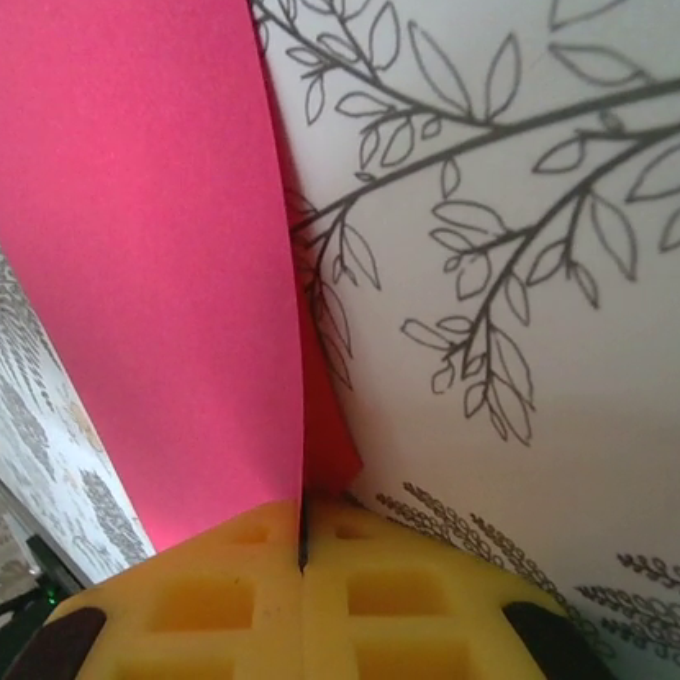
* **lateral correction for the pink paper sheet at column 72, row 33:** Left
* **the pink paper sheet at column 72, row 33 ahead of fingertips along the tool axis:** 2.4 centimetres
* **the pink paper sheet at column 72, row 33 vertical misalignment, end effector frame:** Up 6.6 centimetres
